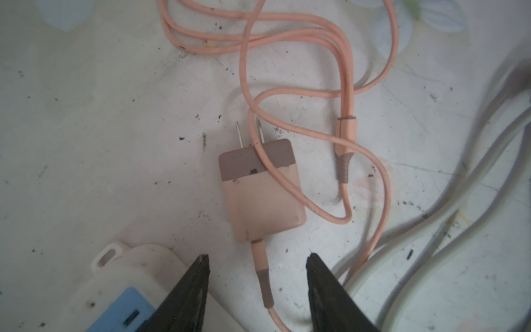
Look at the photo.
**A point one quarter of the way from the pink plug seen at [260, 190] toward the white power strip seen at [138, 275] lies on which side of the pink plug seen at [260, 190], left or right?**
left

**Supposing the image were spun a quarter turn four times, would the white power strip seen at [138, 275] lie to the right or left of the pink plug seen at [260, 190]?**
left

